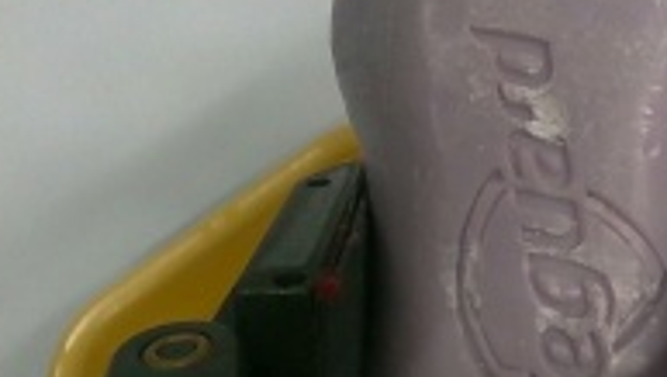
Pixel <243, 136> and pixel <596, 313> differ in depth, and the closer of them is pixel <596, 313>.
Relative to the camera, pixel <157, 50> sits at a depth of 20.1cm.
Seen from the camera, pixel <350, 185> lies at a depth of 9.3cm.
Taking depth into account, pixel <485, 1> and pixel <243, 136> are 12.0cm apart.
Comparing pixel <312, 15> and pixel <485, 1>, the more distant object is pixel <312, 15>.
